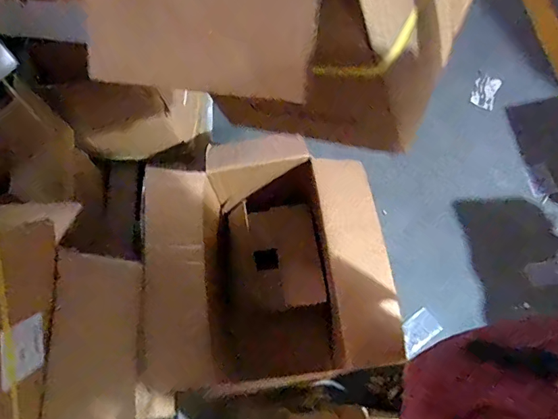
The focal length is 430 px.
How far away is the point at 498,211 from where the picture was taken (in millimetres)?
1429

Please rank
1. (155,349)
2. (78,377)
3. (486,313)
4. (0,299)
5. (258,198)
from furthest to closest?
1. (486,313)
2. (258,198)
3. (155,349)
4. (78,377)
5. (0,299)

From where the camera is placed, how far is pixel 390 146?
0.555 m

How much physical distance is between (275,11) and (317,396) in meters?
0.917

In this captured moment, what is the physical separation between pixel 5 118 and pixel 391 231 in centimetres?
123.3

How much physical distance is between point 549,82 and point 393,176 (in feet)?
1.989

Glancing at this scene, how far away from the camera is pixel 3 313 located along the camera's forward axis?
1.737ft

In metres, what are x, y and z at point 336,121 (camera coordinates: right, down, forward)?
(0.074, -0.113, 0.549)

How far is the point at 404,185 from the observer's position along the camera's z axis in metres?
1.549

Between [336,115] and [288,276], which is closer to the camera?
[336,115]

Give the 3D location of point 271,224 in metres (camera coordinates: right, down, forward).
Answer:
(-0.022, 0.042, 1.233)

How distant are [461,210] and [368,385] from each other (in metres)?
0.730

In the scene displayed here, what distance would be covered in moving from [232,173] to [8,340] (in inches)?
28.50

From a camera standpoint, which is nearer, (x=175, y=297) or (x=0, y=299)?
(x=0, y=299)

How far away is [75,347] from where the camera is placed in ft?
2.198

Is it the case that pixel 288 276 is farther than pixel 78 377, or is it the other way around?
pixel 288 276

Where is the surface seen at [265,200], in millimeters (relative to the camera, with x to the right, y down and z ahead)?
(-39, -26, 1212)

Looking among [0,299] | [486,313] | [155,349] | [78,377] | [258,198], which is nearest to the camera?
[0,299]

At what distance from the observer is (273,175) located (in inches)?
45.86

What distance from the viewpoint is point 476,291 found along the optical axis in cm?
147.2

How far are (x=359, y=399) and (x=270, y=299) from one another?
0.381m

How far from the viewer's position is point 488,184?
4.784 feet

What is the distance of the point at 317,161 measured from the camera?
1.101 m
